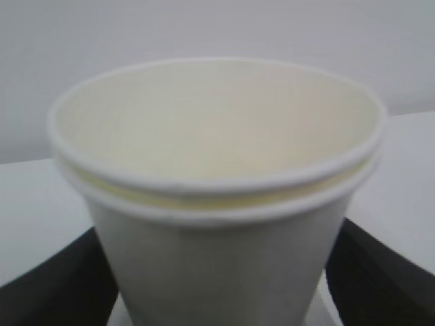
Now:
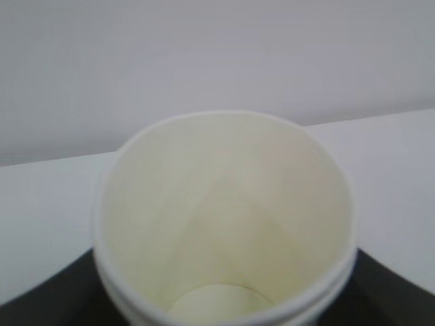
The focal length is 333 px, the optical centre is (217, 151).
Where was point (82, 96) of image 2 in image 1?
[45, 91]
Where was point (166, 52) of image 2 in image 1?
[144, 42]
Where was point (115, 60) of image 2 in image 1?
[84, 49]
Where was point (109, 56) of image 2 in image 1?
[76, 45]
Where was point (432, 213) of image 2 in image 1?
out of view
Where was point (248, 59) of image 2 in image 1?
[240, 52]
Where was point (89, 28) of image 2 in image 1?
[51, 10]
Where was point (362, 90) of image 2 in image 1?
[369, 91]
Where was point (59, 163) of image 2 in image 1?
[14, 170]
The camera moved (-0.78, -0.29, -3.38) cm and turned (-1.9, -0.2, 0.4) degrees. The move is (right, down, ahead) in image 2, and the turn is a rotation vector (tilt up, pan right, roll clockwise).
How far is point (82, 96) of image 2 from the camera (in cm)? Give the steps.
In image 1: (45, 91)
Lens distortion: small
Corrected for the turn = (45, 91) rotated by (1.9, 0.2, -0.4) degrees = (45, 81)
Parallax in x = 45 − 82 = -37 px
Pixels from centre = 45 − 217 = -172 px
Depth = (focal length × move right − pixels from centre × move ahead) / parallax = (333 × (-0.78) − (-172) × (-3.38)) / (-37) = (-259.74 − 581.36) / (-37) = -841.1 / (-37) = 22.7 cm
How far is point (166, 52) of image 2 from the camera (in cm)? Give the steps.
In image 1: (144, 42)
Lens distortion: small
Corrected for the turn = (144, 42) rotated by (1.9, 0.2, -0.4) degrees = (144, 30)
Parallax in x = 144 − 166 = -22 px
Pixels from centre = 144 − 217 = -73 px
Depth = (focal length × move right − pixels from centre × move ahead) / parallax = (333 × (-0.78) − (-73) × (-3.38)) / (-22) = (-259.74 − 246.74) / (-22) = -506.48 / (-22) = 23.0 cm
